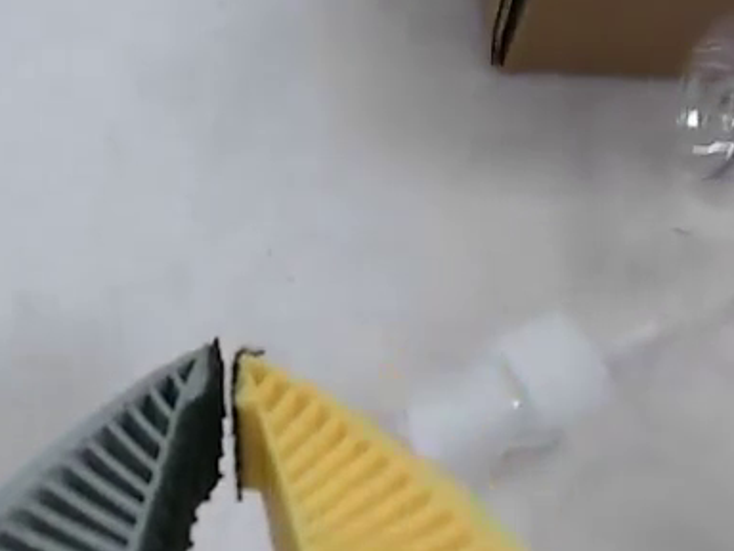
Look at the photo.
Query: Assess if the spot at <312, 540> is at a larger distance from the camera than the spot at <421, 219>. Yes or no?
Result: no
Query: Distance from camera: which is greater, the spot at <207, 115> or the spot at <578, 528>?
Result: spot at <207, 115>
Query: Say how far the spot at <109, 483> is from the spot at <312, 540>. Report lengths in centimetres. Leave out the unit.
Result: 2.5
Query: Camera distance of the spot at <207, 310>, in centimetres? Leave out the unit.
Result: 18.6
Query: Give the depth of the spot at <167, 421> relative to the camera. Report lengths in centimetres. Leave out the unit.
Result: 11.1
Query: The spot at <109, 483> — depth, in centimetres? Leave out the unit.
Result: 10.0
